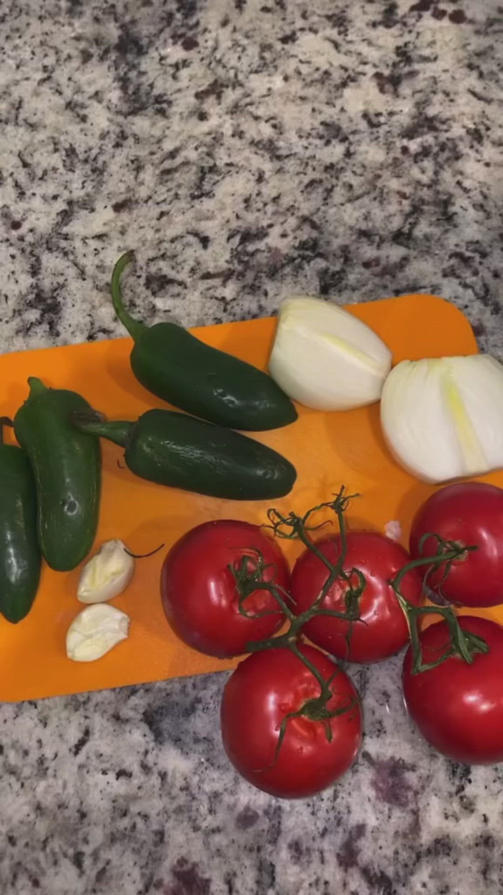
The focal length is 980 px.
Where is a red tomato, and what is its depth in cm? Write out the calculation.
Position in the image: (302, 738)
Edges: (255, 653), (320, 789)
Apparent span = sqrt((320 - 255)^2 + (789 - 653)^2) = 151 px
True span: about 6.3 cm
Depth = focal length * true span / apparent span = 980 * 6.3 / 151 = 40.9 cm
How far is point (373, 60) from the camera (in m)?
0.52
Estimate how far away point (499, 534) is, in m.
0.42
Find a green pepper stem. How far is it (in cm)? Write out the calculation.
Position in the image: (118, 297)
Edges: (121, 255), (135, 341)
Apparent span = sqrt((135 - 121)^2 + (341 - 255)^2) = 87 px
True span: about 4.2 cm
Depth = focal length * true span / apparent span = 980 * 4.2 / 87 = 47.3 cm
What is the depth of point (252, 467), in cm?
44.8
